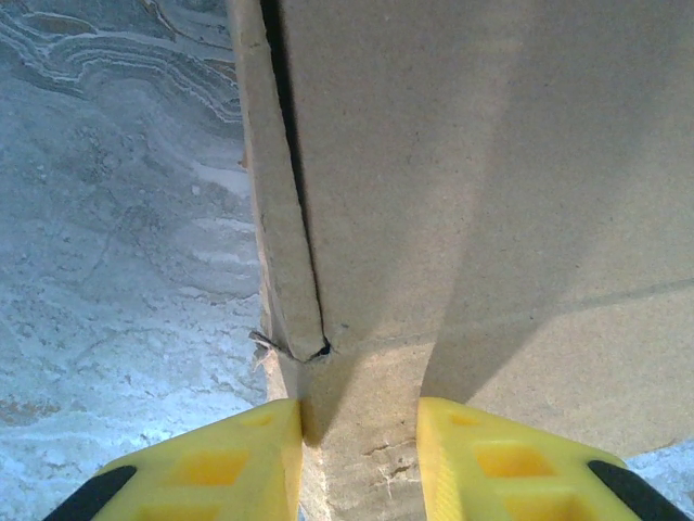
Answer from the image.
Work out how far the folded side strip at column 277, row 217 is from the camera's viewpoint.
Its depth is about 77 millimetres.
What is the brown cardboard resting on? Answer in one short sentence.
The cardboard is resting on a grey, marble-patterned surface.
camera to point column 303, row 220 distance pls
The depth is 78 millimetres.
Let me know the depth of the paper box at column 488, row 163.
The camera is 83 millimetres from the paper box at column 488, row 163.
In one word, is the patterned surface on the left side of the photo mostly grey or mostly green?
Grey
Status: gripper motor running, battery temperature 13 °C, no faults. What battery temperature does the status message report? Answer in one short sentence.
The battery temperature is 13 °C.
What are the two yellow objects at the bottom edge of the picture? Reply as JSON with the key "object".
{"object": "gripper fingers"}
